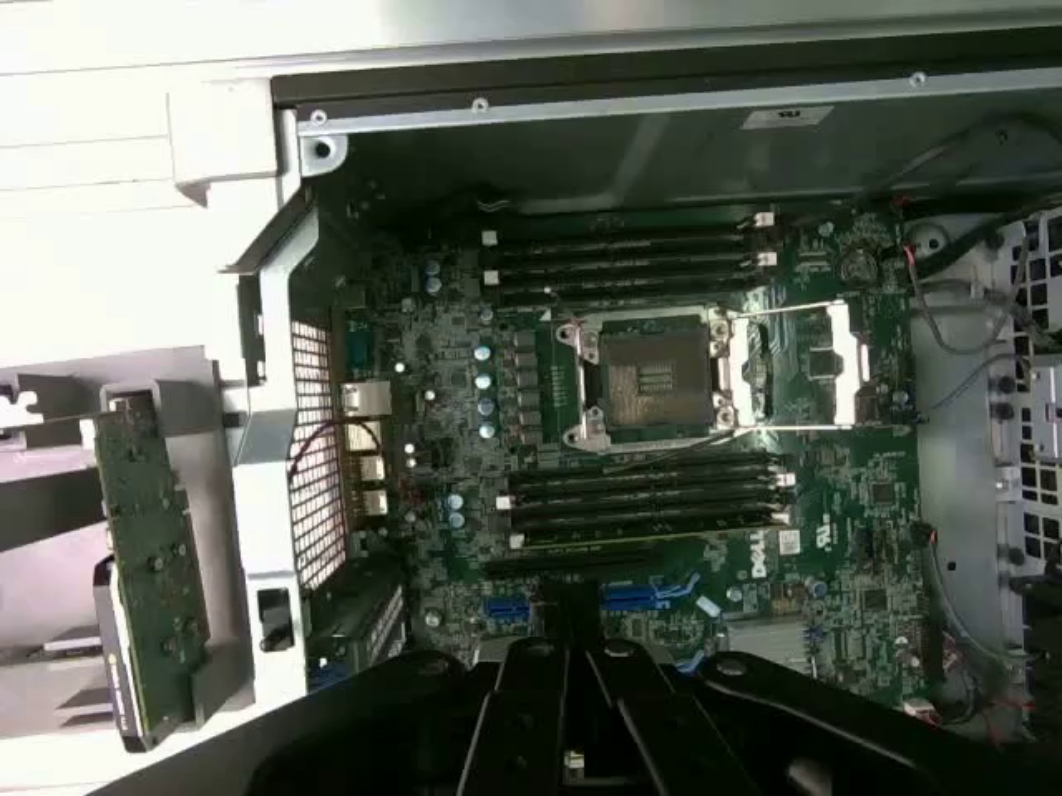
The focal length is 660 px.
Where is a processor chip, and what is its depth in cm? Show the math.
Position in the image: (654, 373)
Endpoints: (603, 381), (708, 376)
Span in the image = √((708 - 603)² + (381 - 376)²) = 105 px
Actual span ≈ 5.6 cm
Depth = focal length × actual span / span in the image = 660 × 5.6 / 105 = 35.2 cm
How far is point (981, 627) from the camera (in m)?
0.372
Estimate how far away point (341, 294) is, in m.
0.323
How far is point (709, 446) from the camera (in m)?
0.354
